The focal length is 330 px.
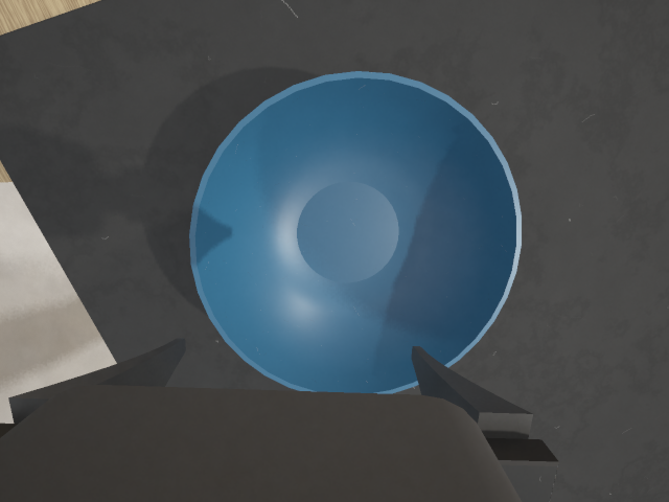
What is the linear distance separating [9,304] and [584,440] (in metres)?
0.76

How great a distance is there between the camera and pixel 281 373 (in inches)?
7.89

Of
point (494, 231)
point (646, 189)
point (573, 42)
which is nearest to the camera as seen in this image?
point (494, 231)

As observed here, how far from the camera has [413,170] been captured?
22.4 cm

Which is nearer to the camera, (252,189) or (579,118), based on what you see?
(252,189)

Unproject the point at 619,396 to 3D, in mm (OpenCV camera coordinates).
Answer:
(263, 135, 304)

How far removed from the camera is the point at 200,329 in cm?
25.6

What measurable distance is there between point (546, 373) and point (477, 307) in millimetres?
146

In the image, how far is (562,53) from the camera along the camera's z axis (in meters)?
0.23

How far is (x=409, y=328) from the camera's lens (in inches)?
9.21

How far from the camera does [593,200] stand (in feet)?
0.84

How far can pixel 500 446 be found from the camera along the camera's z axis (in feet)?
0.20

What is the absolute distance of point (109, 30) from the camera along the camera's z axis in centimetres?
20.5

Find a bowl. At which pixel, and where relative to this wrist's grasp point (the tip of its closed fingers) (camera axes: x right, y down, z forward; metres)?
[354, 233], offset (0.027, -0.046, 0.130)

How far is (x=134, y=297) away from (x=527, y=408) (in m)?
0.35

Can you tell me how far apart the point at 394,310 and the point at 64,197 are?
0.24 m

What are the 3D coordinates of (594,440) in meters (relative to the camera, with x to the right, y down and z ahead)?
(0.248, 0.181, 0.313)

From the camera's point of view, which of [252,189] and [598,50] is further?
[598,50]
